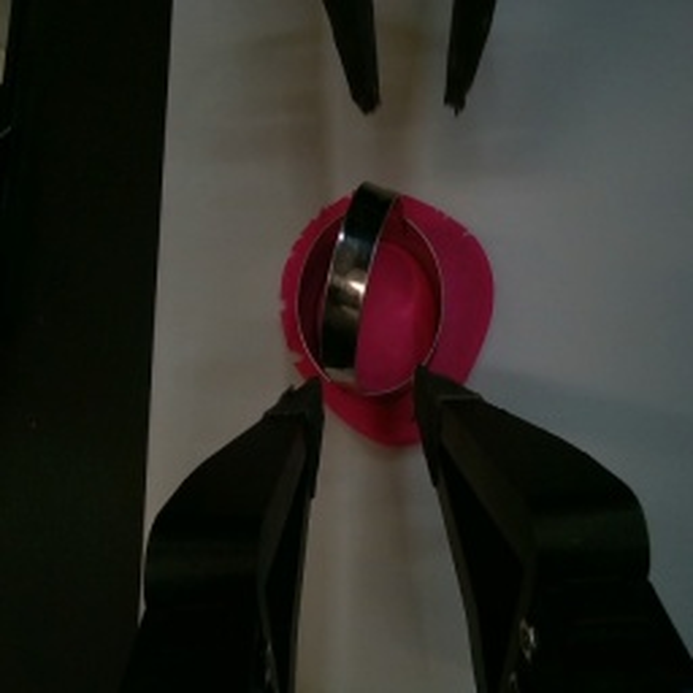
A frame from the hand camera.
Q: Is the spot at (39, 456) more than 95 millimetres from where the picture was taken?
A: Yes
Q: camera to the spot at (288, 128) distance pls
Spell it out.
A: Two hundred eighteen millimetres
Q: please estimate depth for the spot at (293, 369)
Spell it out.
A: One hundred ninety-nine millimetres
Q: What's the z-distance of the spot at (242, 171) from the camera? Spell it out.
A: Two hundred eighteen millimetres
